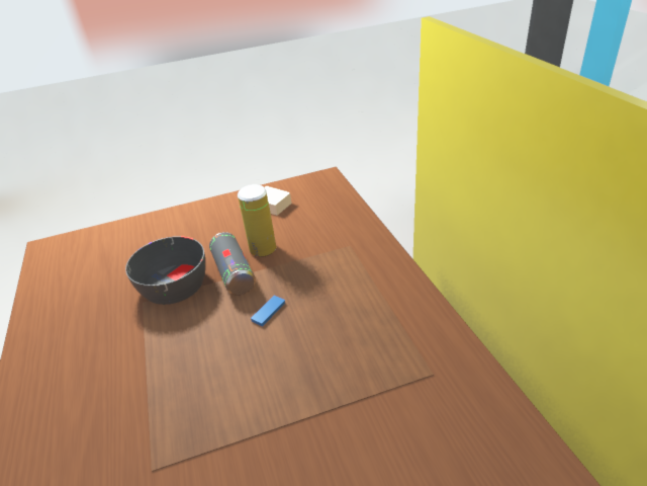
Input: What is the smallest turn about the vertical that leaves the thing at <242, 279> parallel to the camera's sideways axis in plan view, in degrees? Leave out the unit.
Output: 67
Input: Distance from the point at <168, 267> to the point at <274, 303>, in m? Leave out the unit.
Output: 0.246
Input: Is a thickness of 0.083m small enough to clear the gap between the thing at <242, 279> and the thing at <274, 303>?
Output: no
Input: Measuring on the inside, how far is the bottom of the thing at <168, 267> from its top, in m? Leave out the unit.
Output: 0.056
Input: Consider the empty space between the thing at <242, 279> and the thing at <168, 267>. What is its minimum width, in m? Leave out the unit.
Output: 0.016
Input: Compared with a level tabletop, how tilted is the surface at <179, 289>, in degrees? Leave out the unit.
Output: 79
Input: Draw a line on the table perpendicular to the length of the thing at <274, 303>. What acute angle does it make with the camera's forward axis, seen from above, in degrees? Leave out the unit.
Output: 56
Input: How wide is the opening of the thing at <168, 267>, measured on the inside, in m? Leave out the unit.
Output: 0.134
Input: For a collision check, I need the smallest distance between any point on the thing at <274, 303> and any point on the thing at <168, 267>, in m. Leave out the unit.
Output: 0.126
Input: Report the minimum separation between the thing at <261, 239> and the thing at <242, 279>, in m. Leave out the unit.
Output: 0.018
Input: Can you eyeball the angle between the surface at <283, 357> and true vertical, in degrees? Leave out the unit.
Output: 90
